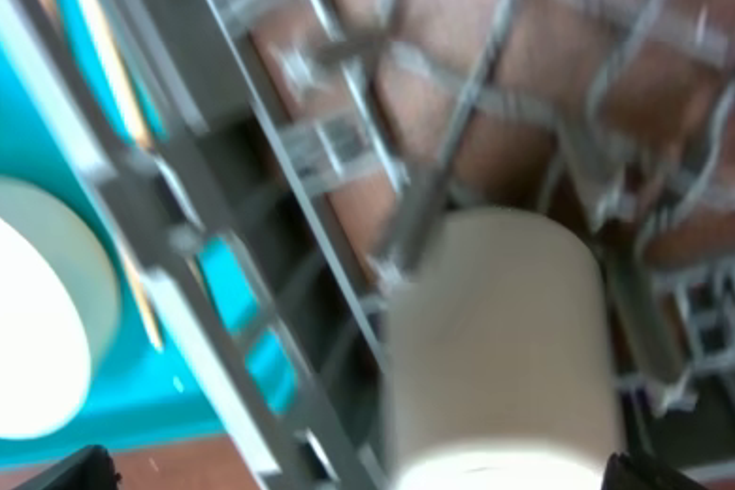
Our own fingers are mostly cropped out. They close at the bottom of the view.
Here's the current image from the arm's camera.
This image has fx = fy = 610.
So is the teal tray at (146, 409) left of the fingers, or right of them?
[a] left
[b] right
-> [a] left
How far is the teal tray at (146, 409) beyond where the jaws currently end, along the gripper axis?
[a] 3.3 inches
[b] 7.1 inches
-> [b] 7.1 inches
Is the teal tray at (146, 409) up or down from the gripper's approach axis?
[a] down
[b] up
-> [a] down
